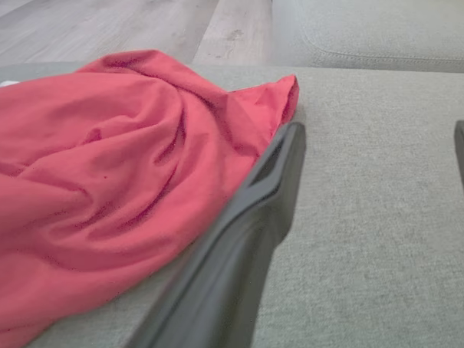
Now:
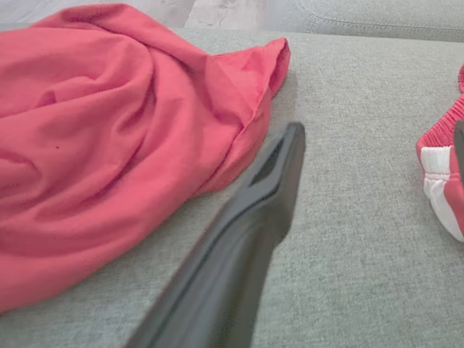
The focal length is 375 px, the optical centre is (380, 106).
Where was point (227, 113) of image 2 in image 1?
[245, 146]
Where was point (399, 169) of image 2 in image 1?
[399, 193]
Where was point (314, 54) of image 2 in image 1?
[321, 87]
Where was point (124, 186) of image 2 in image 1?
[159, 210]
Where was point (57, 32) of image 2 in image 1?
[99, 76]
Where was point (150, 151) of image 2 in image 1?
[181, 179]
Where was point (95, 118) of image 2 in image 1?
[135, 151]
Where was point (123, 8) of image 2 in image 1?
[154, 54]
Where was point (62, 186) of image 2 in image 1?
[108, 210]
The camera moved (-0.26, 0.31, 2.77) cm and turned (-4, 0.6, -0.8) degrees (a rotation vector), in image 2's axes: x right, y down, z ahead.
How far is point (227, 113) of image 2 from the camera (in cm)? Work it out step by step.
Match in image 1: (245, 146)
Lens distortion: small
With the camera's turn undone = (245, 146) rotated by (4, -0.6, 0.8) degrees = (241, 118)
Disparity in x = 241 − 227 = 14 px
Pixels from centre = 241 − 380 = -139 px
Depth = (focal length × move right − pixels from centre × move ahead) ÷ disparity = (375 × (-0.26) − (-139) × 2.77) ÷ 14 = (-97.5 − (-385.03)) ÷ 14 = 287.53 ÷ 14 = 20.5 cm
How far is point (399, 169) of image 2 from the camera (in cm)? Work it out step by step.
Match in image 1: (399, 193)
Lens distortion: small
With the camera's turn undone = (399, 193) rotated by (4, -0.6, 0.8) degrees = (394, 166)
Disparity in x = 394 − 399 = -5 px, too small to triangulate
Estimated depth ≈ 22.4 cm
